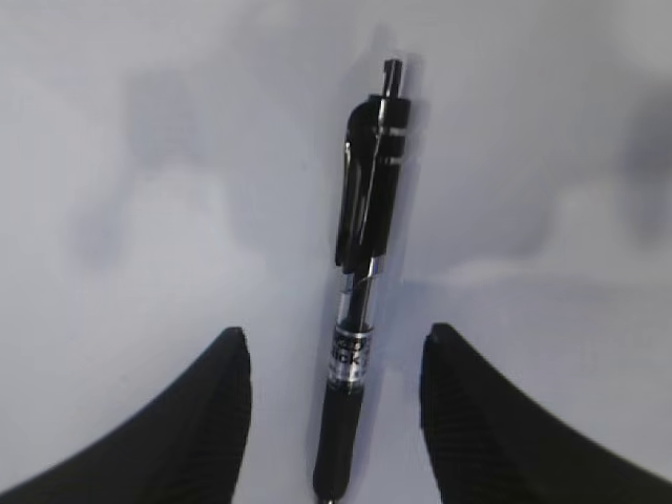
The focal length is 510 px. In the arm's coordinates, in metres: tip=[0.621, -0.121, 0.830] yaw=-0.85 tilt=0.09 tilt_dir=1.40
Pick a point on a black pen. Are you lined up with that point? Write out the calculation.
Black pen: pixel (362, 272)
Where the gripper would land: (337, 286)
Gap right in the picture ≈ 0.007 m
Gap up in the picture ≈ 0.005 m
Picture right, in the arm's axes = (cos(yaw), sin(yaw)) = (cos(-0.85), sin(-0.85)) = (0.660, -0.751)
Picture up, in the arm's axes = (-sin(yaw), cos(yaw)) = (0.751, 0.660)
Move = gap right × picture right + gap up × picture up = 0.007 × (0.660, -0.751) + 0.005 × (0.751, 0.660) = (0.008, -0.002) m
Goal = tip + move = (0.621, -0.121) + (0.008, -0.002) = (0.629, -0.123) m
Length of the move = √(0.008² + (-0.002)²) = 0.008 m
Lined up (within 0.02 m)? 0.008 < 0.02, so yes
